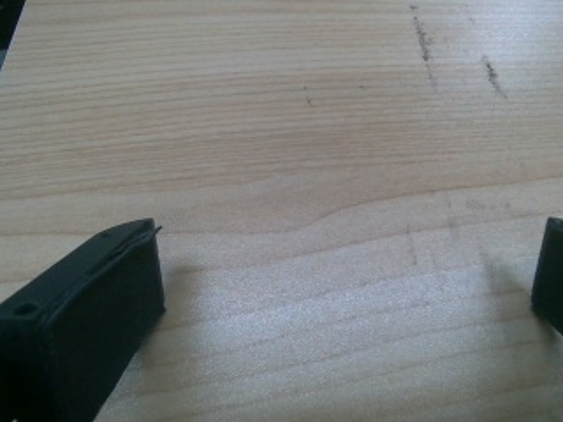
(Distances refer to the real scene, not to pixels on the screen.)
point (6, 87) ↔ point (523, 240) distance	173 millimetres
nearer item, point (546, 25) vs point (324, 269)	point (324, 269)
point (523, 240) z distance from camera	100 millimetres
measured depth of point (426, 345)	90 millimetres
range to point (145, 192)	115 millimetres
distance camera to point (6, 87)	137 millimetres
point (220, 380) distance to camera	90 millimetres
